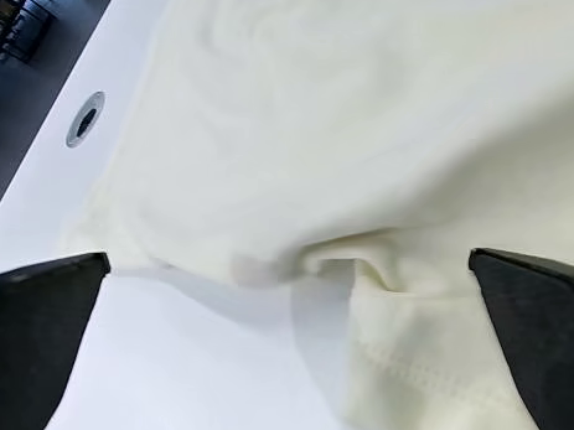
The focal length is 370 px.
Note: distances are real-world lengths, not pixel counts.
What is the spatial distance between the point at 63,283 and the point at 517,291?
98 mm

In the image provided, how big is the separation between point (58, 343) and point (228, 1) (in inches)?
11.69

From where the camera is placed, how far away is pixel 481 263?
0.089 m

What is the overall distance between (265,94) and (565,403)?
0.207 meters

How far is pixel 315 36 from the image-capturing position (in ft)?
0.719

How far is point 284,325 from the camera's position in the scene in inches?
6.50

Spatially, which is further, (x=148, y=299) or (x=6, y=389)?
(x=148, y=299)

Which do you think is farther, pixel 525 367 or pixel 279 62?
pixel 279 62

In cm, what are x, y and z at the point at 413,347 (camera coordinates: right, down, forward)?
(3.9, 4.0, 10.8)

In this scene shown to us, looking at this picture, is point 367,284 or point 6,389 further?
point 367,284

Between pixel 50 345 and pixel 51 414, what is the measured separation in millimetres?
14

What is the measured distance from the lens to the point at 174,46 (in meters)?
0.347

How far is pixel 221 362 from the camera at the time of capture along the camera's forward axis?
0.594 feet

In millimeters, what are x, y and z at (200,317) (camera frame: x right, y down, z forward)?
(-47, 56, 202)

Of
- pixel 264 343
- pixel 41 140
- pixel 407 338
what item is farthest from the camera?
pixel 41 140

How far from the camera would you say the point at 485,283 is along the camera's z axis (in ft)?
0.284

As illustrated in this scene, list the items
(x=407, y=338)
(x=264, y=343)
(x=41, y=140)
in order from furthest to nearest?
(x=41, y=140)
(x=264, y=343)
(x=407, y=338)

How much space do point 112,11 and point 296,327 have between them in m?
0.527

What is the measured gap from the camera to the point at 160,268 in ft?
0.784

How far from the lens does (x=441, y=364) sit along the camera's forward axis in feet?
0.338

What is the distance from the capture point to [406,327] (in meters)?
0.110

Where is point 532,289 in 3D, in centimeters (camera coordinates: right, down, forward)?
(4.8, 1.4, 6.9)

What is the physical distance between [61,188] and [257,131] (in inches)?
11.32
